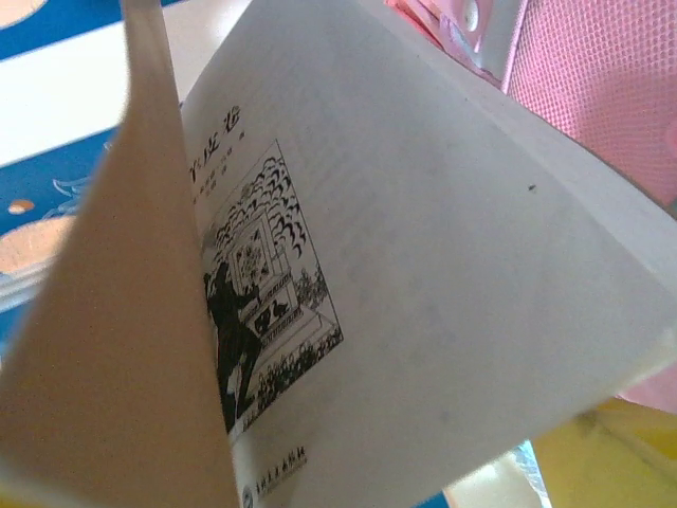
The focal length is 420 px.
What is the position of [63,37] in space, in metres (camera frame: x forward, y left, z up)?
(0.358, 0.237, 0.188)

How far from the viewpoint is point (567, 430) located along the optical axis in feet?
0.260

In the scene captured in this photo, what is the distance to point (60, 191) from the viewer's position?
548mm

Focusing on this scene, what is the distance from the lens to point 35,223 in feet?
1.945

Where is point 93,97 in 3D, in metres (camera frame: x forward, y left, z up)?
(0.430, 0.253, 0.163)

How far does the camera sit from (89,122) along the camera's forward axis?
457 mm

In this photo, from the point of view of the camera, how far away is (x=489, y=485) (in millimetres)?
627

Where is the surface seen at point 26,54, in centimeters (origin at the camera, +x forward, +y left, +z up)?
(36.0, 27.0, 17.4)

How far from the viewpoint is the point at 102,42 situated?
1.236 ft

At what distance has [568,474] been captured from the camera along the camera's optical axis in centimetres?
7.9

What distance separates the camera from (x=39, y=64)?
0.372 metres

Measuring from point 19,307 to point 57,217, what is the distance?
0.215 m

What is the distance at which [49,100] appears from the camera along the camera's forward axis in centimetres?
41.1

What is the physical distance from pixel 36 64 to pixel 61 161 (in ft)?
0.496
